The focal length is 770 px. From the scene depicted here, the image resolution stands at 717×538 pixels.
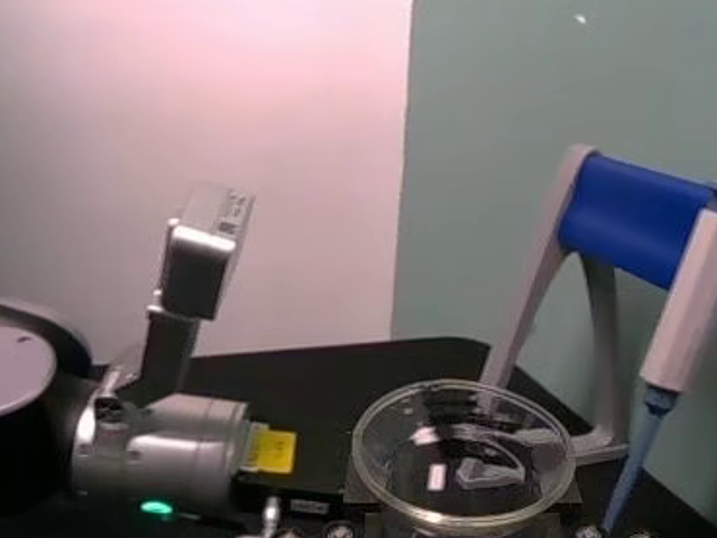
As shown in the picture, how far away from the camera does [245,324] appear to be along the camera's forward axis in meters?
1.122

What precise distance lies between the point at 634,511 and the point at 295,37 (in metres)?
0.714

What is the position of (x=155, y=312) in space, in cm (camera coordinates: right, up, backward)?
(-7.9, -1.7, -30.7)

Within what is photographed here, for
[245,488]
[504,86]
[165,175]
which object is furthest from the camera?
[165,175]

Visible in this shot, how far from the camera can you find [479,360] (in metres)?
0.836

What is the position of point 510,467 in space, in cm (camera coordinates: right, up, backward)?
(3.3, -4.3, -16.6)

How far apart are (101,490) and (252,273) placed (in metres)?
0.734

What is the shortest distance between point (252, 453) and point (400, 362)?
43.0 centimetres

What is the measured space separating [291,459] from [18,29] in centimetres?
75.7

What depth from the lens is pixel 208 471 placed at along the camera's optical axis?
0.371 m

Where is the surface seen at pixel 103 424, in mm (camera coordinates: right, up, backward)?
(-116, -71, -364)

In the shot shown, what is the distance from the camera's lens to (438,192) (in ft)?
3.265

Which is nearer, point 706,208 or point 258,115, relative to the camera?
point 706,208

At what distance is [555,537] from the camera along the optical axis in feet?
0.468

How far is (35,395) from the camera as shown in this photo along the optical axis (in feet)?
1.178

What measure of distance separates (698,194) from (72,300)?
84.9 centimetres

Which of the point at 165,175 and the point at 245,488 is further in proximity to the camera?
the point at 165,175

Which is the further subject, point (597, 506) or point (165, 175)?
point (165, 175)

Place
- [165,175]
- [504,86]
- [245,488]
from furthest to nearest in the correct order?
[165,175] → [504,86] → [245,488]

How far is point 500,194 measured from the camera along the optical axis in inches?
33.29

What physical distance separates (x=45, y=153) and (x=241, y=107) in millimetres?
248

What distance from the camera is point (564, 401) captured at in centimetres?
75.5

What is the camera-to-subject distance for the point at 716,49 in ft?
1.769
